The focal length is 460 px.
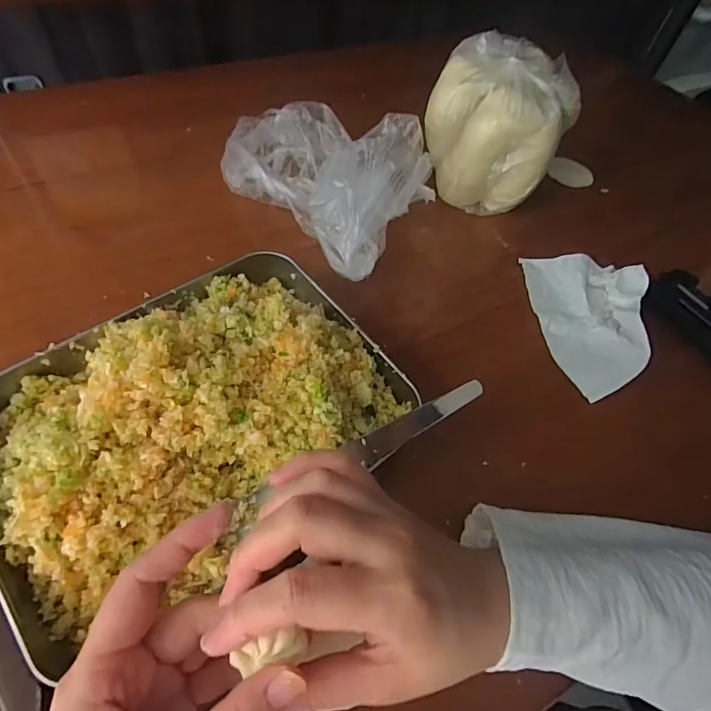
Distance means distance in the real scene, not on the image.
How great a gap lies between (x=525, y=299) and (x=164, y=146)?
42.6cm

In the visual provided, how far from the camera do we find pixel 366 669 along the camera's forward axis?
20.2 centimetres

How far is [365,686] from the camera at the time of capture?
0.654ft

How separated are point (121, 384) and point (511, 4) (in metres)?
1.175

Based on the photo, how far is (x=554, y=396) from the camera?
1.216ft

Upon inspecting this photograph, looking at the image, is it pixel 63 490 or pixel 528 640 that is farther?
pixel 63 490

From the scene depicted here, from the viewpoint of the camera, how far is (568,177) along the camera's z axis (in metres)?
0.555

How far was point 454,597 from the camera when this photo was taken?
199 millimetres

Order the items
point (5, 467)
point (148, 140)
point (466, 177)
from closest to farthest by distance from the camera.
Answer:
point (5, 467) < point (466, 177) < point (148, 140)

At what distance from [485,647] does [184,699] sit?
0.137m

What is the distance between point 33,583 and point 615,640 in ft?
0.992

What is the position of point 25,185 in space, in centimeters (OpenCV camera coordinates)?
(-33.0, -17.0, 46.0)

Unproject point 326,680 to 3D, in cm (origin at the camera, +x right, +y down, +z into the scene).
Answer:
(-1.3, 14.1, 20.0)

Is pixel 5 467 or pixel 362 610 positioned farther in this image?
pixel 5 467

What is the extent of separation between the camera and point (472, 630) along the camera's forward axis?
20.1 centimetres

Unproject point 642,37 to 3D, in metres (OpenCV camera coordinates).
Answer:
(0.682, -0.756, 1.095)

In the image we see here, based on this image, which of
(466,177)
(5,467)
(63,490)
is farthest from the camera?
(466,177)

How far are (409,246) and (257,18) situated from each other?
49.3 cm

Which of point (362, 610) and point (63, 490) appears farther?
point (63, 490)

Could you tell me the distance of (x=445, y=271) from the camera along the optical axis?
451 mm

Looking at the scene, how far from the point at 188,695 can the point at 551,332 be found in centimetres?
36.9

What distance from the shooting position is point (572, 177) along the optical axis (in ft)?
1.818

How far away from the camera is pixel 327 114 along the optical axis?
0.472 metres
